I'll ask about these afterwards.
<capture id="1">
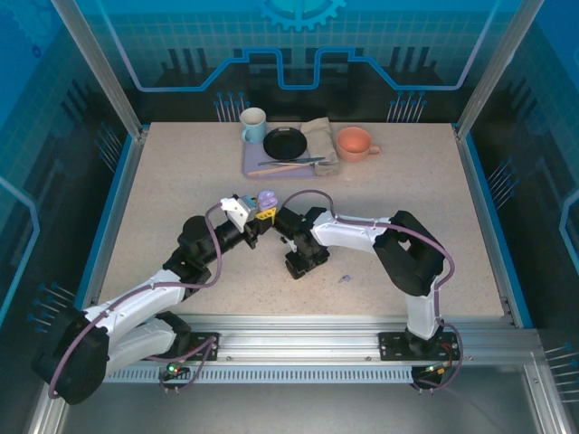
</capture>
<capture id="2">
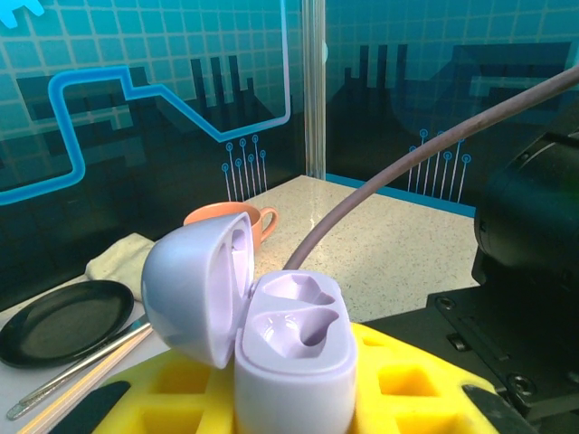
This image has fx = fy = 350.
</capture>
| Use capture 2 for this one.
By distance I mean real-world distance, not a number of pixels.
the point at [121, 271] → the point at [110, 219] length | 0.11 m |
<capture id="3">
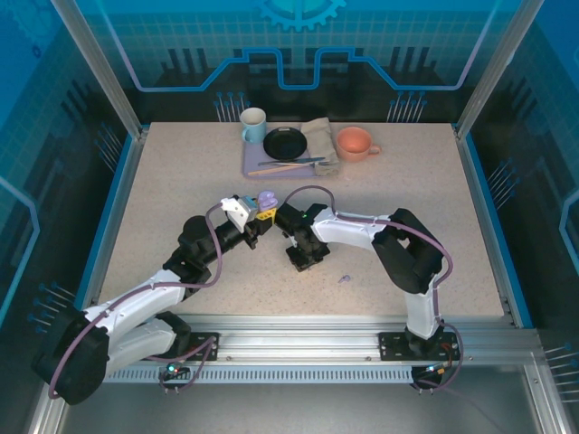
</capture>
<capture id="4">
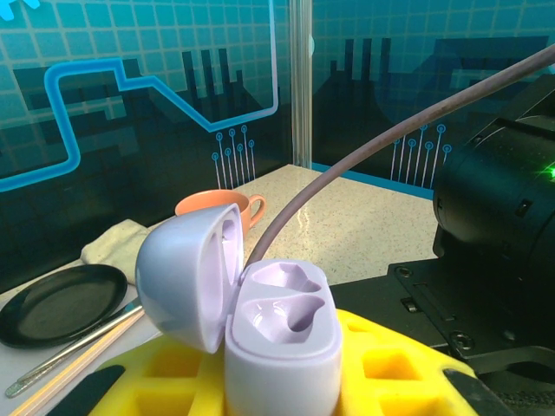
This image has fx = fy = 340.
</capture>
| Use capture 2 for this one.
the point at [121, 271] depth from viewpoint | 0.51 m |
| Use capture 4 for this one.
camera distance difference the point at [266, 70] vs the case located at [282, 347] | 0.72 m |
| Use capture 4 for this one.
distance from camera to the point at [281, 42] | 0.78 m |
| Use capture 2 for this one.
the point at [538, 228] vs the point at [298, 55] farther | The point at [298, 55] |
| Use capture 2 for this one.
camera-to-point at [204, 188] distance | 0.71 m |
